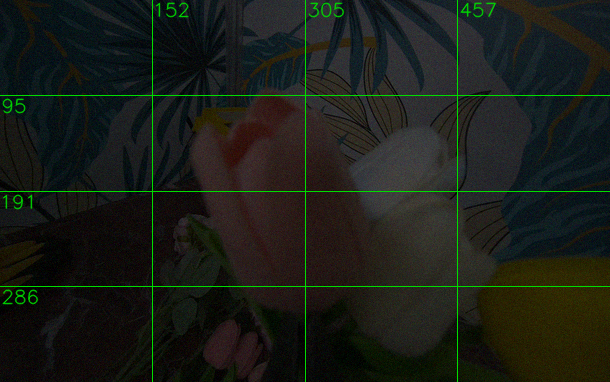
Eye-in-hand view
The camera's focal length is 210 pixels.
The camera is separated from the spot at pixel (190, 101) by 58.4cm.
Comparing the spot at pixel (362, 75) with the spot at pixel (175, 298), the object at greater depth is the spot at pixel (362, 75).
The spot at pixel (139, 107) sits 49.8cm from the camera.
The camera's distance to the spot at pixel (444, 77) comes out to 35.1cm.
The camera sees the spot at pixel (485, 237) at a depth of 37.7cm.
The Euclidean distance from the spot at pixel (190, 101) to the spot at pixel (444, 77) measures 58.6cm.
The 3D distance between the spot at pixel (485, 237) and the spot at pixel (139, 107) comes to 75.7cm.
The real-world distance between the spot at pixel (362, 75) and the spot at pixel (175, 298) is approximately 46.2cm.
